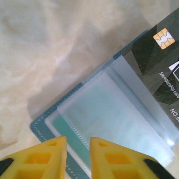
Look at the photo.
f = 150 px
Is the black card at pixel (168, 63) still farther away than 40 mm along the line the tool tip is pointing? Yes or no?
no

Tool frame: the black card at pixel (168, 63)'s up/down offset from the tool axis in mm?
46 mm up

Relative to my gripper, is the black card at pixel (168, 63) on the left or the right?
right

